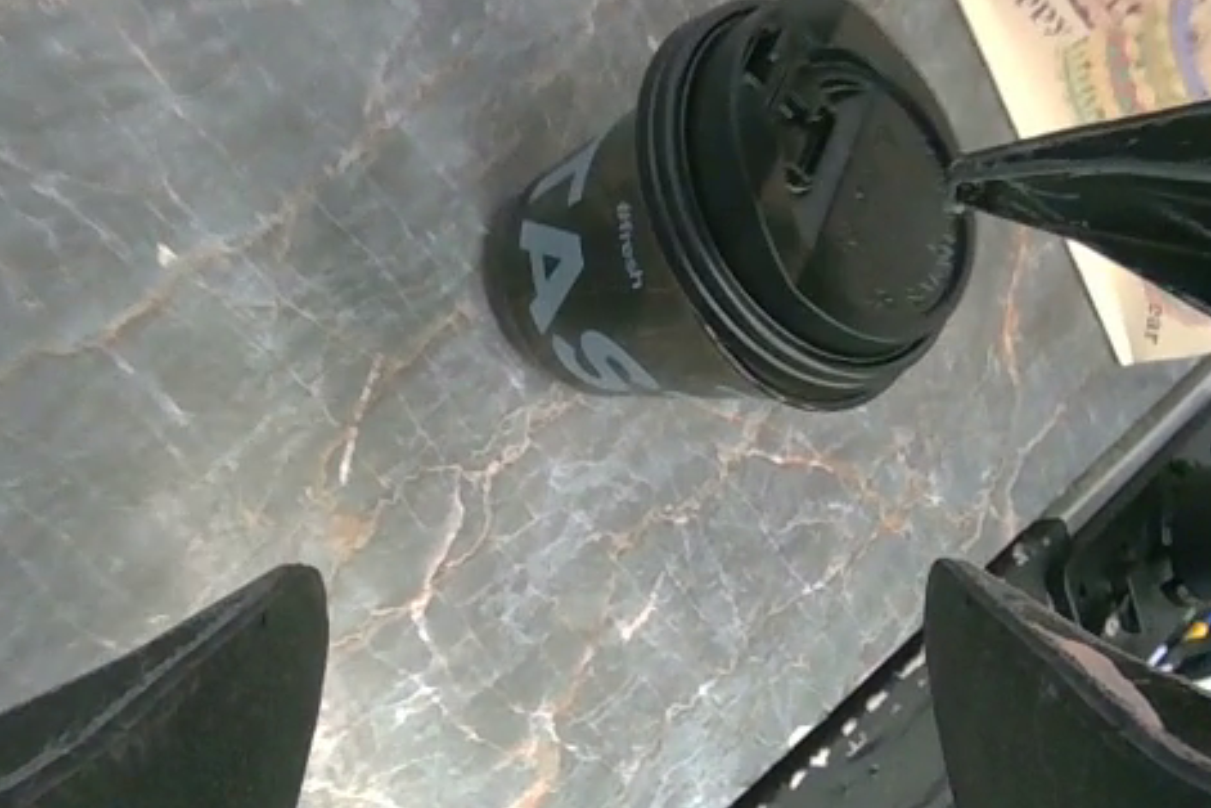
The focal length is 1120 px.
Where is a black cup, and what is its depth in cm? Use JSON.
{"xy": [734, 256], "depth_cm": 22.1}
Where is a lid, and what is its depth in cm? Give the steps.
Pixel: (818, 132)
Edges: (769, 3), (887, 357)
Size in the image = sqrt((887 - 769)**2 + (357 - 3)**2) = 373 px
Actual size ~ 7.7 cm
Depth = focal length * actual size / size in the image = 1120 * 7.7 / 373 = 23.1 cm
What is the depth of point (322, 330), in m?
0.28
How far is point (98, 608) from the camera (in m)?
0.24
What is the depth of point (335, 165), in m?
0.28
